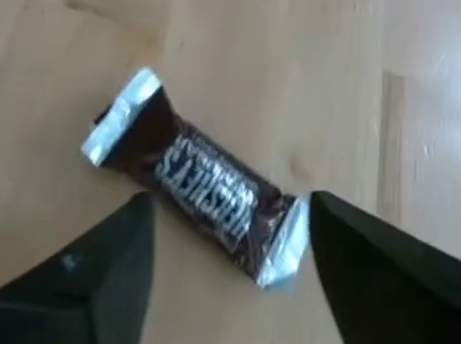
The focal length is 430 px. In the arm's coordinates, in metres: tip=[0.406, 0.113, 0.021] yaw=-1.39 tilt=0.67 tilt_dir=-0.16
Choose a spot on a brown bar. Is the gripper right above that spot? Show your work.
Brown bar: at (196, 189)
Going straight down, the gripper lands at: (222, 221)
Gap right in the picture ~ -0.008 m
Gap up in the picture ~ 0.009 m
Picture right, in the arm's axes = (cos(yaw), sin(yaw)) = (cos(-1.39), sin(-1.39)) = (0.180, -0.984)
Picture up, in the arm's axes = (-sin(yaw), cos(yaw)) = (0.984, 0.180)
Move = gap right * picture right + gap up * picture up = -0.008 * (0.180, -0.984) + 0.009 * (0.984, 0.180) = (0.007, 0.009) m
Target = tip + move = (0.406, 0.113) + (0.007, 0.009) = (0.413, 0.122) m
Length of the move = sqrt(0.007**2 + 0.009**2) = 0.011 m
Lined up (within 0.02 m)? 0.011 < 0.02, so yes
